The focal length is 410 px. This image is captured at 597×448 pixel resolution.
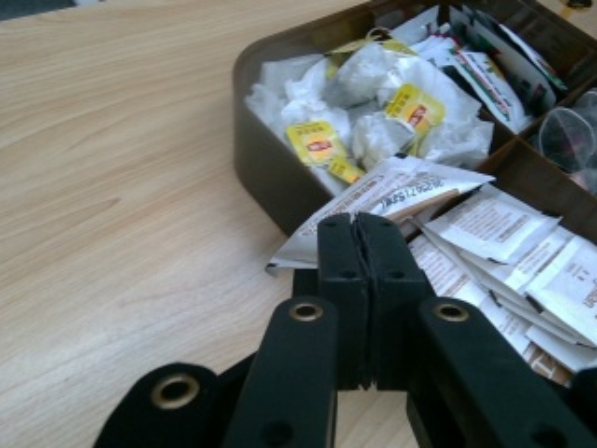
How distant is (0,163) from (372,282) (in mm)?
241

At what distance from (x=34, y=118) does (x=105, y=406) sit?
179 millimetres

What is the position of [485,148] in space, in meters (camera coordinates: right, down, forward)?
(0.105, -0.042, 0.223)

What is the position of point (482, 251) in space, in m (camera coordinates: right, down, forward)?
(0.095, 0.014, 0.206)

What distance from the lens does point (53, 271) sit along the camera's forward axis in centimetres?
20.5

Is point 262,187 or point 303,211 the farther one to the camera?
point 262,187

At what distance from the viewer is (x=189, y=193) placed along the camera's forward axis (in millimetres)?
241

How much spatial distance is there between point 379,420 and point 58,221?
193mm

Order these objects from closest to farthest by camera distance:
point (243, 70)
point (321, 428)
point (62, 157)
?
point (321, 428)
point (243, 70)
point (62, 157)

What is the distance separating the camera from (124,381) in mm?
184

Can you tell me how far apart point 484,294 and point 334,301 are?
159mm

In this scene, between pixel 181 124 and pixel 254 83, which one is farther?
pixel 181 124

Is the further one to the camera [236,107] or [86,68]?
[86,68]

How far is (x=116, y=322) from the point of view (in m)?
0.196

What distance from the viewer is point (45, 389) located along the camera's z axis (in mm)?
178

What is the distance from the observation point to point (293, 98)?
0.243 meters

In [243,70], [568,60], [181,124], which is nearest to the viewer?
[243,70]

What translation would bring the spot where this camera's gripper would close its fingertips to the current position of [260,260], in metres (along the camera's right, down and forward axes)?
(-0.035, 0.012, 0.111)

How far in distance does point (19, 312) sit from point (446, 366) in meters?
0.203

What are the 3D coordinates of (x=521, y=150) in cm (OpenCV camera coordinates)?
(13.0, -4.3, 23.0)

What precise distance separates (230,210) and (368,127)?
0.301 ft

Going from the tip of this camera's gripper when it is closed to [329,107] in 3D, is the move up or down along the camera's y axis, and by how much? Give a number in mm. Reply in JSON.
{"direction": "up", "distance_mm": 78}

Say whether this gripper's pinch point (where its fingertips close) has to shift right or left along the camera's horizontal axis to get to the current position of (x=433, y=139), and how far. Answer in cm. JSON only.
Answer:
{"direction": "right", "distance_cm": 6.1}

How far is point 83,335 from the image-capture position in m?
0.191

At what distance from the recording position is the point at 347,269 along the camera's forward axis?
3.28 inches

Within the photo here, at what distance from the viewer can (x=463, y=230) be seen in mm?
219

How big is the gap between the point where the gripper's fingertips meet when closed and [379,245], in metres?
0.021
